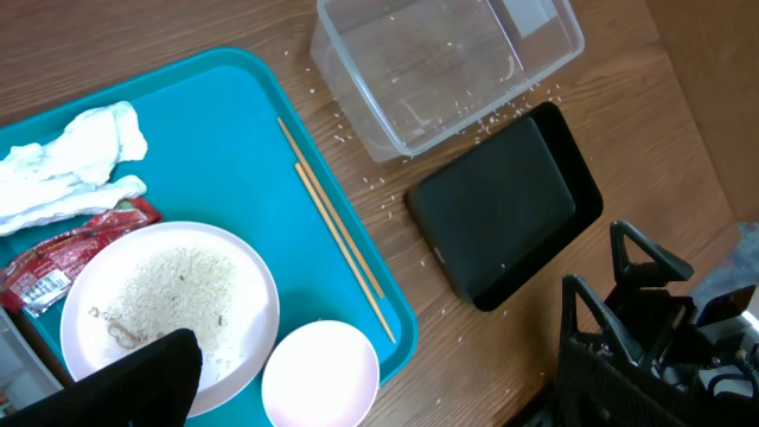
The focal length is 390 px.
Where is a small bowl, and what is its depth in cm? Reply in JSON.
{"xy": [320, 386], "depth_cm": 41.9}
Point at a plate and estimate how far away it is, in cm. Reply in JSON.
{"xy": [90, 348], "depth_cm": 34.5}
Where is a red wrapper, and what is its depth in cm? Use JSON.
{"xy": [38, 276], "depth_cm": 33.0}
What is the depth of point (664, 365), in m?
0.323
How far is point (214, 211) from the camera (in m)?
0.405
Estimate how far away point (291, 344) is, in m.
0.386
